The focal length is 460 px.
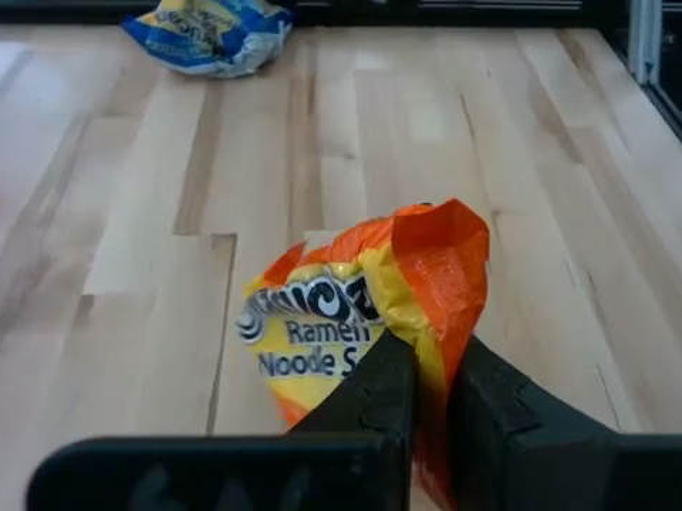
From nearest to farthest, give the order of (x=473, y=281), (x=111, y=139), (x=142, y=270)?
(x=473, y=281) → (x=142, y=270) → (x=111, y=139)

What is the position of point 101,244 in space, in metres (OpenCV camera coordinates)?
(-0.155, -0.007, 0.313)

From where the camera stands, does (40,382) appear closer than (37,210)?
Yes

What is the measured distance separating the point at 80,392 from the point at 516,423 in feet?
0.838

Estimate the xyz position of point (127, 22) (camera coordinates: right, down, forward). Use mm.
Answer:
(-176, -194, 397)

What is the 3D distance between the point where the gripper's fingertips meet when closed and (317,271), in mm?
33

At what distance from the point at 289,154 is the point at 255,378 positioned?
0.184 meters

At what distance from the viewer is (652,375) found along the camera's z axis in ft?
0.812

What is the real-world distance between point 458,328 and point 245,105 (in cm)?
36.2

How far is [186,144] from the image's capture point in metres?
0.373

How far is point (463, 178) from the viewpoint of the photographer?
34.7 cm

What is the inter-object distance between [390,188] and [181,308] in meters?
0.165

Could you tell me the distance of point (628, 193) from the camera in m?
0.335

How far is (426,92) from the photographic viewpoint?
1.364ft

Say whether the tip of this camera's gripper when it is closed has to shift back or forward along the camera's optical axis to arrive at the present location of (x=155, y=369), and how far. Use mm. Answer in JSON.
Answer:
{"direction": "forward", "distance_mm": 150}

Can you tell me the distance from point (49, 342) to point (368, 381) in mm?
260

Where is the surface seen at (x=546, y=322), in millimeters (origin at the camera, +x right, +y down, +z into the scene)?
(125, 41, 269)

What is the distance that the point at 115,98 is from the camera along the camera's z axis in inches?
16.15

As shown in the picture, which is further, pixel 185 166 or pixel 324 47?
pixel 324 47

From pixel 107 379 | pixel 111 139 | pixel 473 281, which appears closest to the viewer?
pixel 473 281

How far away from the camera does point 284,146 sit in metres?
0.370

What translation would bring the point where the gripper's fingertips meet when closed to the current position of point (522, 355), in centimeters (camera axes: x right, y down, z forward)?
(8.5, 3.8, 14.9)

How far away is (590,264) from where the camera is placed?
0.294 m

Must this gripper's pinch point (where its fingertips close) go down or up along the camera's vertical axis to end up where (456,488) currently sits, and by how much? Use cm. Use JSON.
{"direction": "down", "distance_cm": 2.1}

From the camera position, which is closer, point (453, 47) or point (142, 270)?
point (142, 270)

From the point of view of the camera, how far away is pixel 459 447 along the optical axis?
75mm

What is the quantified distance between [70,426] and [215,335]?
8.1 centimetres
